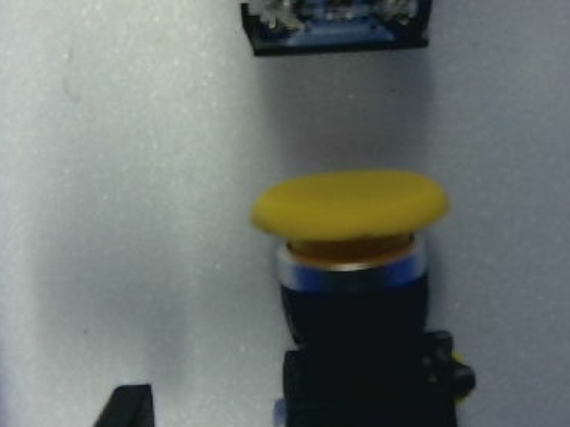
### In the eye-in-hand camera, how far vertically is the yellow button from the gripper's approach line (meters)? Return JSON. Positive means up.
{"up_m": 0.047}

### lateral delta fingertips to the yellow button
Give it in meters. Return JSON. Use signs: + is right.
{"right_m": -0.009}

